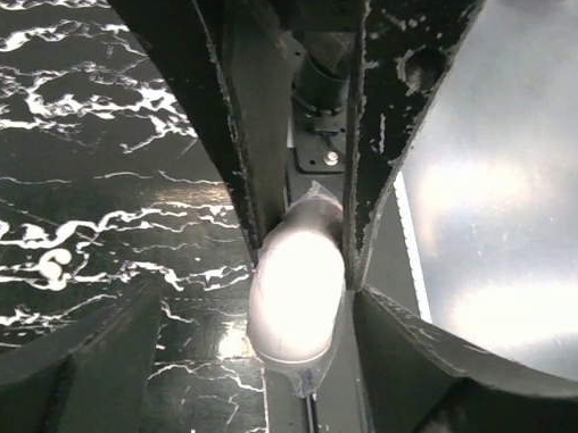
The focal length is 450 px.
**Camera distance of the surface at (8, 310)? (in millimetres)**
about 357 millimetres

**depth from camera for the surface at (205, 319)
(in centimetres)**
about 39.5 centimetres

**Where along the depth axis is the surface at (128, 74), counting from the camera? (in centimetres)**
about 47.0 centimetres

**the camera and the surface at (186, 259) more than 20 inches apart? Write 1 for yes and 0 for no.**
0

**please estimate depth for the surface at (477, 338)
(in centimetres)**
about 45.4 centimetres

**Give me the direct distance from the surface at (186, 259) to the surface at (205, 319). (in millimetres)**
about 59 millimetres

